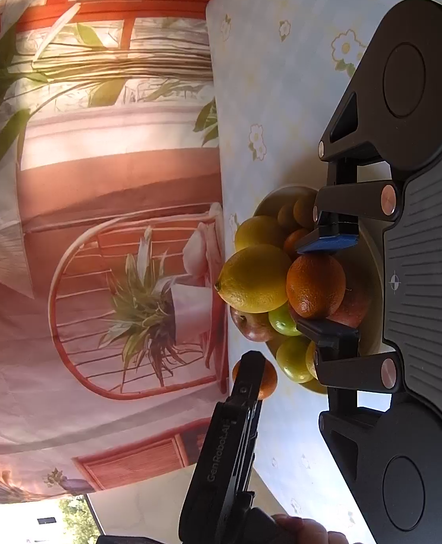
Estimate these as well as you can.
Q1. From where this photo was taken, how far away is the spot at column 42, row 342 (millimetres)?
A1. 474

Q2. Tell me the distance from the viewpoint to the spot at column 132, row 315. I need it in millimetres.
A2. 544

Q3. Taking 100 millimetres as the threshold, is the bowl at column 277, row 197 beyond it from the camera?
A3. yes

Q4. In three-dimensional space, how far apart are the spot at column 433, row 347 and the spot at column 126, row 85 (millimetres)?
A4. 553

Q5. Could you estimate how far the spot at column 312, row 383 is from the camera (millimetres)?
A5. 259

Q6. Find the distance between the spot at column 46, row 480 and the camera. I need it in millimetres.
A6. 537

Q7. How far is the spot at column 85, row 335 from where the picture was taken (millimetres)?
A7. 513

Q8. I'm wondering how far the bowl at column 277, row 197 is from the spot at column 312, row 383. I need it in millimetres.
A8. 180

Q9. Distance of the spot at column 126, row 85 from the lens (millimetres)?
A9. 423

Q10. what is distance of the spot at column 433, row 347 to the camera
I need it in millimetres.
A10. 42

